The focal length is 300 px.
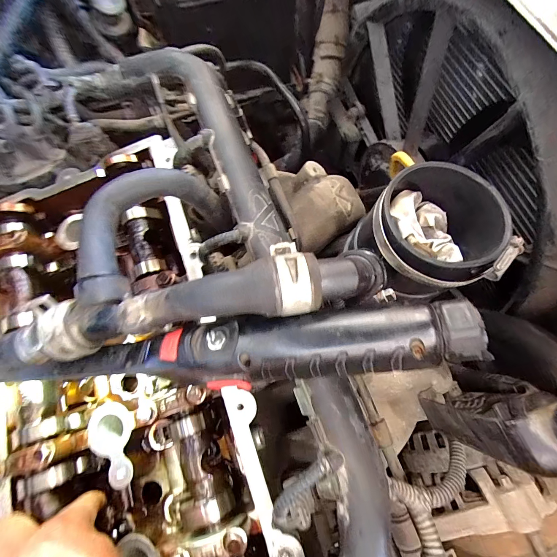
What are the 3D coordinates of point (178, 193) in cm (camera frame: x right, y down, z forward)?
(-7.5, -6.4, 22.4)

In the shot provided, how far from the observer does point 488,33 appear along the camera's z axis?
24.1 centimetres

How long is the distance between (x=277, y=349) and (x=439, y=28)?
13.37 inches

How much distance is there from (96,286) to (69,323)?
2.6cm

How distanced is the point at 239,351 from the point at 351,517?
0.107 metres

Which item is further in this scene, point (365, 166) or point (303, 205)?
point (365, 166)

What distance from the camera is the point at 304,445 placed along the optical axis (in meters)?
0.237

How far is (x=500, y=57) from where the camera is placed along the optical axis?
23.9 cm

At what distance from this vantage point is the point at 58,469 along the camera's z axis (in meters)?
0.226

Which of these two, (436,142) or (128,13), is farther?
(436,142)

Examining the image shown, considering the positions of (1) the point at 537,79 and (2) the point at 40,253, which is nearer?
(1) the point at 537,79

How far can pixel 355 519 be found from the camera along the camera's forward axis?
15.7cm

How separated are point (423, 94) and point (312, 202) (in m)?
0.192

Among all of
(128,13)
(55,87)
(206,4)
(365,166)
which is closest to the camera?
(55,87)

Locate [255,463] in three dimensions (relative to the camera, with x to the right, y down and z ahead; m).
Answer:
(-0.016, 0.135, 0.217)

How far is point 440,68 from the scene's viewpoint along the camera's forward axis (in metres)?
0.306

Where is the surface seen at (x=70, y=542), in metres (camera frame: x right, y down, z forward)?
(-0.117, 0.148, 0.167)

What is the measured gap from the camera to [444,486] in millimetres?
188

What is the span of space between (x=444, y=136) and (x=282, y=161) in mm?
216

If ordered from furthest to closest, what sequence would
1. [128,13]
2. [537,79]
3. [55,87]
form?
[128,13]
[55,87]
[537,79]

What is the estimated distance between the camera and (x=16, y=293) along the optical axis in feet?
0.868

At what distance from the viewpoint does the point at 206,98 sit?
0.832 feet

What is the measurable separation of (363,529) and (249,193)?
215mm
